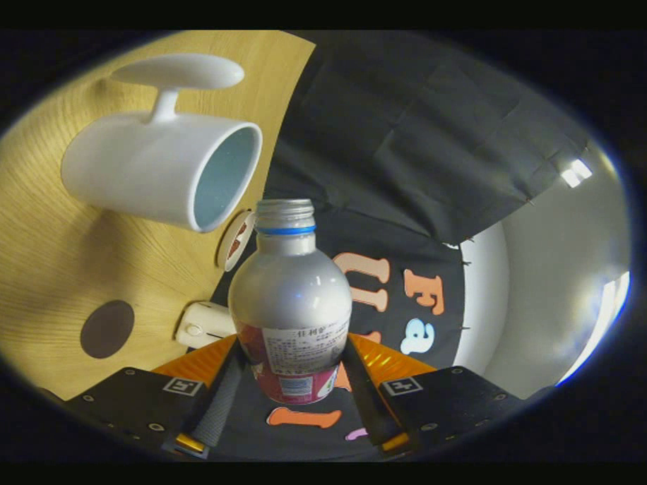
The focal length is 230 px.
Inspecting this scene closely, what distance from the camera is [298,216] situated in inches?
3.93

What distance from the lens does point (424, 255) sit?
1.22m

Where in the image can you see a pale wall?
[550,289]

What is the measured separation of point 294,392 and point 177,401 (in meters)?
0.08

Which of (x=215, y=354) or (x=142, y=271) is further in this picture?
(x=142, y=271)

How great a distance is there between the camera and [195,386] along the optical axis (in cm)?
6.2

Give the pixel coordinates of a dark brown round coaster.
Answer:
[107, 329]

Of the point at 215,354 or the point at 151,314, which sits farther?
the point at 151,314

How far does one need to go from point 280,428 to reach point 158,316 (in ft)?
2.57

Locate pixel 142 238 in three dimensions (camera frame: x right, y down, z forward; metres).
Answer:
(-0.212, -0.009, 0.212)

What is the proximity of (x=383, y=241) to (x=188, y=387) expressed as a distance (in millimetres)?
1166

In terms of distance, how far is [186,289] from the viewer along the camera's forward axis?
1.457 ft

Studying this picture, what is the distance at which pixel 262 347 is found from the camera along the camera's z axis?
9.9cm

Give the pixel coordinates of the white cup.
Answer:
[147, 169]

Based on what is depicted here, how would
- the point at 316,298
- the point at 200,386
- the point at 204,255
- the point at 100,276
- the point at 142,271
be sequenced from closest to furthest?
the point at 200,386 < the point at 316,298 < the point at 100,276 < the point at 142,271 < the point at 204,255

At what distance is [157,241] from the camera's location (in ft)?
0.84

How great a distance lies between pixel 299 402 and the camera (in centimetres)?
12.0

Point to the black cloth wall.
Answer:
(409, 133)

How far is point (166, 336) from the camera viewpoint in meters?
0.38

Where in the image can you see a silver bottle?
(290, 296)

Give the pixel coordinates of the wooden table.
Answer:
(34, 260)

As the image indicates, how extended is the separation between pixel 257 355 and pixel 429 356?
1.22 meters

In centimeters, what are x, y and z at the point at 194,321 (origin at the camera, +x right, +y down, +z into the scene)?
(-30.5, 21.8, 46.2)
